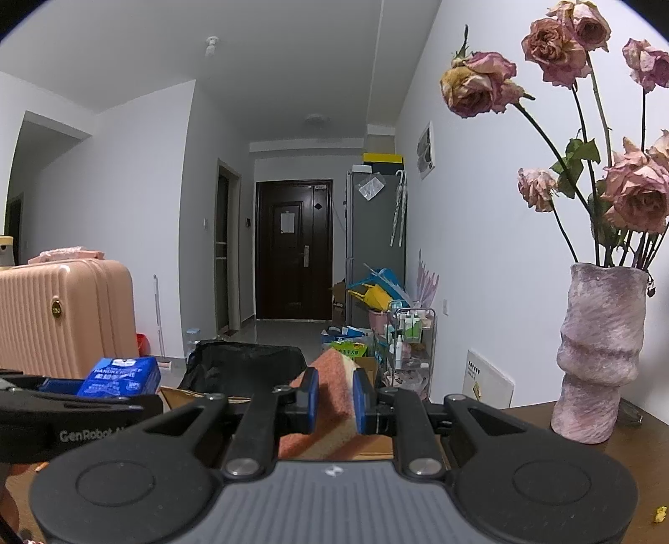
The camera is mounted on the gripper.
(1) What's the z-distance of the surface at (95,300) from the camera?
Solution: 323 mm
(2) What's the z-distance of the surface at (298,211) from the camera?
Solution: 4477 mm
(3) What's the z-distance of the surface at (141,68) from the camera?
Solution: 1719 mm
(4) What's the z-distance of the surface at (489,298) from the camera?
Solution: 1114 mm
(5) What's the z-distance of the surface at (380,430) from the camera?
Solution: 95 mm
